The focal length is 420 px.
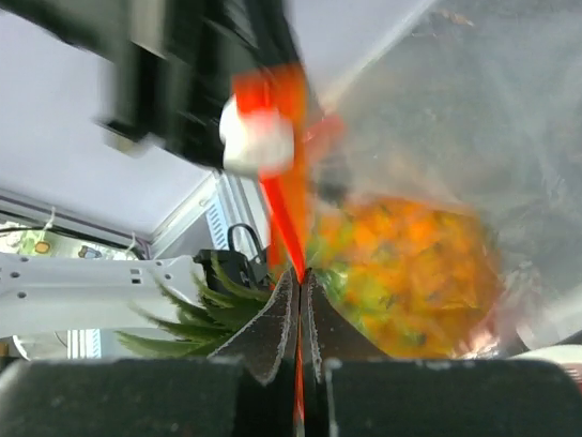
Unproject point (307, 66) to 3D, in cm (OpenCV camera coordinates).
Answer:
(2.5, -23.0, 63.5)

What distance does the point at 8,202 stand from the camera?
0.645 m

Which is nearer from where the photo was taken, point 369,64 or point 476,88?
point 476,88

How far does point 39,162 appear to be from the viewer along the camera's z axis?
24.77 inches

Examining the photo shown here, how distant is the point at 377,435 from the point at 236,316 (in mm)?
392

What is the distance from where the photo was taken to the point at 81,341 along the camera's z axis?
85.2 centimetres

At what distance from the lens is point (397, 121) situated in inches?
20.44

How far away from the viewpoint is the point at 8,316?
32.6 centimetres

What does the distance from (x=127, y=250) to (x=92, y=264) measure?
0.425 metres

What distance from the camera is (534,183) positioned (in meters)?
0.389

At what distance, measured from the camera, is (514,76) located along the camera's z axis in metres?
0.435

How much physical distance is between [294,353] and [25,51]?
583mm

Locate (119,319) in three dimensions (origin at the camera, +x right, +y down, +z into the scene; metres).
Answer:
(-0.155, 0.091, 0.381)

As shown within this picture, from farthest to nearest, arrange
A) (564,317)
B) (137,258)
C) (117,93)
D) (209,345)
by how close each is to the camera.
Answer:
1. (137,258)
2. (209,345)
3. (564,317)
4. (117,93)

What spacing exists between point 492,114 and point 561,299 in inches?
8.21

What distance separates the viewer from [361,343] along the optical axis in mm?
84

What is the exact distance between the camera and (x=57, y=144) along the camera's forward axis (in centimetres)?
61.7

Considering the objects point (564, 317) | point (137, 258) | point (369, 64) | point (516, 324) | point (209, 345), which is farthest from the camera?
point (137, 258)

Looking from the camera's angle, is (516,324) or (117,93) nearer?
(117,93)

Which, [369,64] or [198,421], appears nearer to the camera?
[198,421]

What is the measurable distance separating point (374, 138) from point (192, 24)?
40.9cm

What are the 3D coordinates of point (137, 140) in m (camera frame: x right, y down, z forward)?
(-0.065, -0.033, 0.179)

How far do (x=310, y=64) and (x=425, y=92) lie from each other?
0.660 feet
